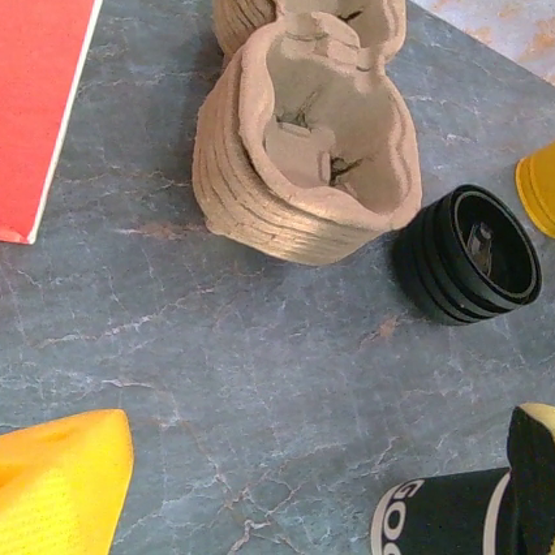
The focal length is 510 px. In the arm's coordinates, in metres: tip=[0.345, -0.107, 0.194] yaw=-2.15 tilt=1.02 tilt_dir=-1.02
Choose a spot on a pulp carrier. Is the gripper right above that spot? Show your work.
Pulp carrier: pixel (304, 151)
Going straight down, the gripper lands at: (91, 459)
Gap right in the image ≈ 0.074 m
Gap up in the image ≈ 0.159 m
Image right, in the arm's axes = (cos(yaw), sin(yaw)) = (cos(-2.15), sin(-2.15)) = (-0.547, -0.837)
Image up, in the arm's axes = (-sin(yaw), cos(yaw)) = (0.837, -0.547)
Move = gap right × image right + gap up × image up = 0.074 × (-0.547, -0.837) + 0.159 × (0.837, -0.547) = (0.093, -0.149) m
Goal = tip + move = (0.345, -0.107) + (0.093, -0.149) = (0.438, -0.256) m
Distance to move = √(0.093² + (-0.149)²) = 0.176 m
Lined up (within 0.02 m)? 0.176 ≥ 0.02, so no
